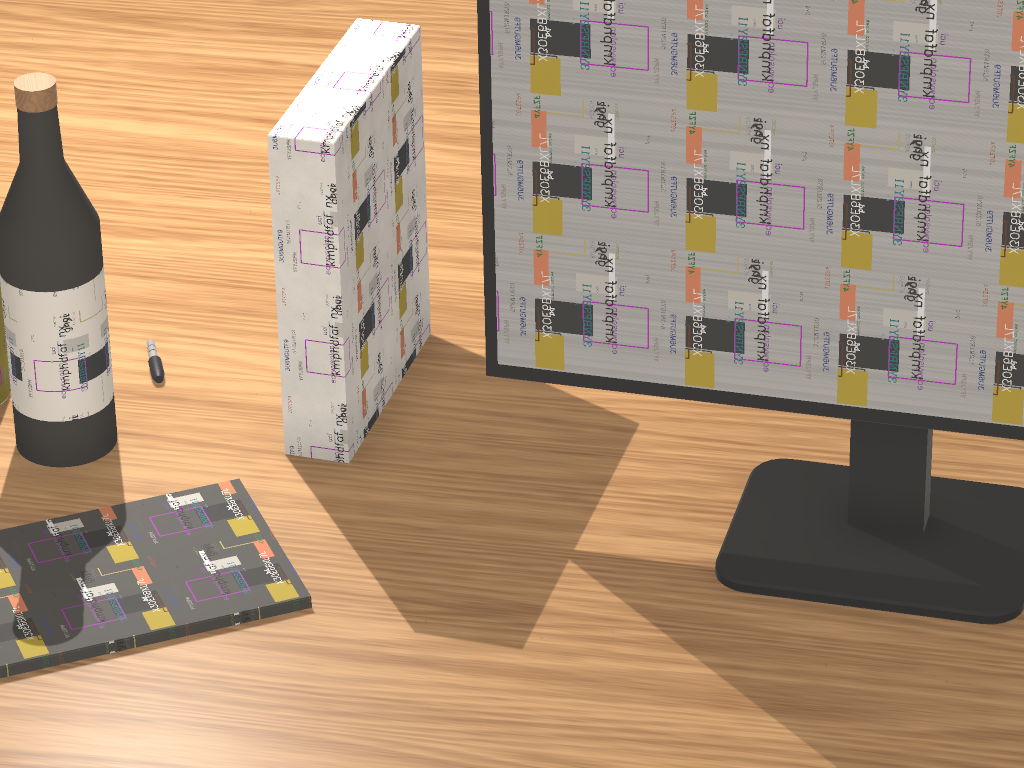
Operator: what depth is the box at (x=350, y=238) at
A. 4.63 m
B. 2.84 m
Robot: B. 2.84 m
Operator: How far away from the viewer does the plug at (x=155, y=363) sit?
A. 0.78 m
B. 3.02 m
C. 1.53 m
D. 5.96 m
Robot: B. 3.02 m
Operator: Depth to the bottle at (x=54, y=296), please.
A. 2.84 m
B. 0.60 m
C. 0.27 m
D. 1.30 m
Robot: A. 2.84 m
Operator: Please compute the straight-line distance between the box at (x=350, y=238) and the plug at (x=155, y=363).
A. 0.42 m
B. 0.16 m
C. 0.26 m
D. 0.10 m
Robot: C. 0.26 m
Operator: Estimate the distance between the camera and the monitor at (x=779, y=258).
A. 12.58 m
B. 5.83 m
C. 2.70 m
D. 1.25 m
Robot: C. 2.70 m
